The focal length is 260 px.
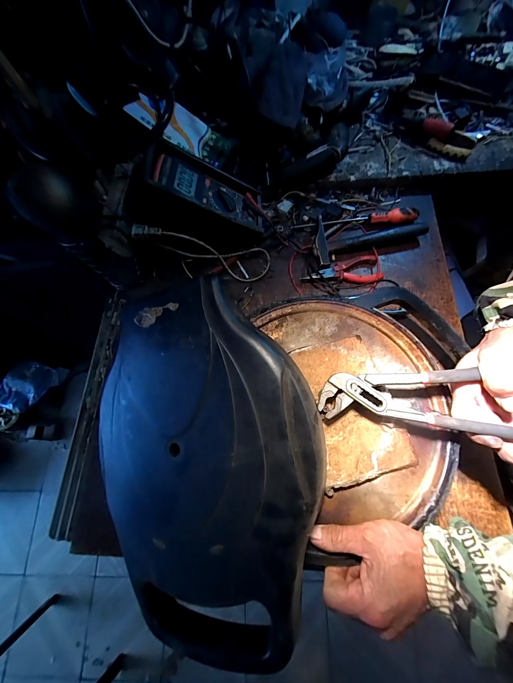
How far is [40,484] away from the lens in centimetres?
112.7

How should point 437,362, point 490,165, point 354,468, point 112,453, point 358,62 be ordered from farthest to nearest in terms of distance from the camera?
point 358,62 > point 490,165 > point 437,362 > point 112,453 > point 354,468

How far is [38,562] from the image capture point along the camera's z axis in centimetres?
102.3

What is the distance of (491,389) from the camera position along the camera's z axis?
27.0cm

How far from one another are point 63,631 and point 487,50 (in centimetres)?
207.7

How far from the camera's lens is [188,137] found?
0.471m

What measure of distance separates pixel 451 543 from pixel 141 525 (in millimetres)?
317

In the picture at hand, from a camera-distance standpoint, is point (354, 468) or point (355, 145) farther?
point (355, 145)

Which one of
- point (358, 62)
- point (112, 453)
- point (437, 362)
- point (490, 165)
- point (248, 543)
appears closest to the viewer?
point (248, 543)

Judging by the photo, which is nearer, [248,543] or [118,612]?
[248,543]

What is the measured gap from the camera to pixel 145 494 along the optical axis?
30.0 cm

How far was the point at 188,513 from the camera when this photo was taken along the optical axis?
0.275 meters

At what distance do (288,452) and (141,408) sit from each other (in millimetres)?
185

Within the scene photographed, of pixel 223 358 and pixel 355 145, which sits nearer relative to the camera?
pixel 223 358

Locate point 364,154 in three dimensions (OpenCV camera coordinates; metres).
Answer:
(0.222, -0.385, 0.535)

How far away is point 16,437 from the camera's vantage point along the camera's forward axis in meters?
1.159

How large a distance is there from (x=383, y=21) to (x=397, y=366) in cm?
87.0

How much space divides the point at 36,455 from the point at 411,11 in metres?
1.958

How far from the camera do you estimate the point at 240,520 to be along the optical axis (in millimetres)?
253

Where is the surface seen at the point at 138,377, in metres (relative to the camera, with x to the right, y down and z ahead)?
(-0.144, 0.043, 0.318)

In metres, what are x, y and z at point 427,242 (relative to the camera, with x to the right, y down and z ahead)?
(0.324, -0.188, 0.494)

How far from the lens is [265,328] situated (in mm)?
360

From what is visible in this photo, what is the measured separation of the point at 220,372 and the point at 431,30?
921 millimetres
